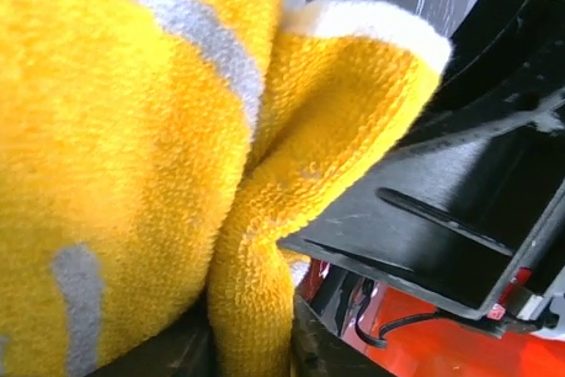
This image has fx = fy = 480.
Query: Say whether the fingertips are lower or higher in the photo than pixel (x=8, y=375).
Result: higher
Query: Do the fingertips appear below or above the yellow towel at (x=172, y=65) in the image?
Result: below
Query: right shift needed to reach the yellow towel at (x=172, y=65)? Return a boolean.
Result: false
